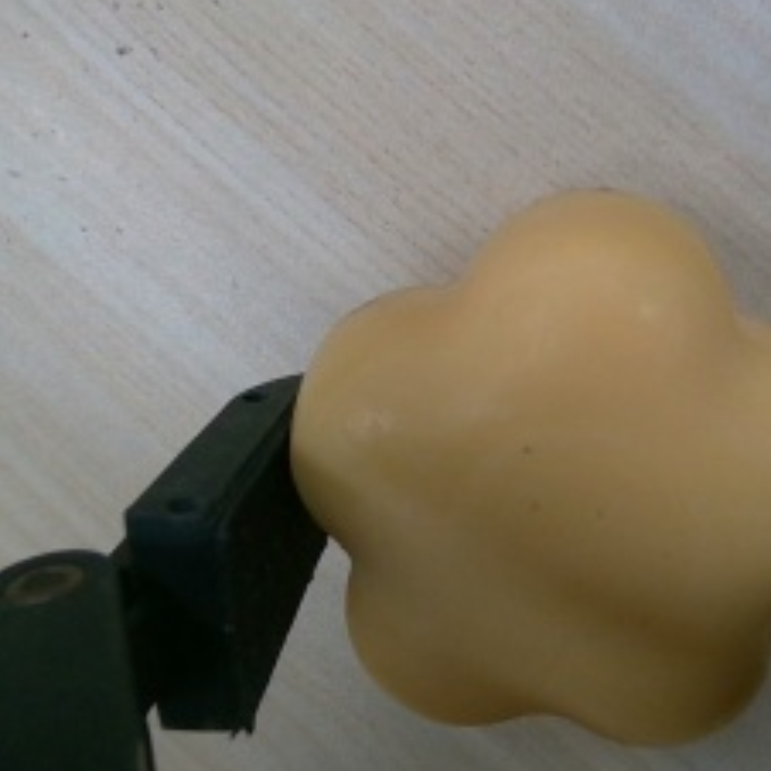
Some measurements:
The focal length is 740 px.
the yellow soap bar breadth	5.5 centimetres.
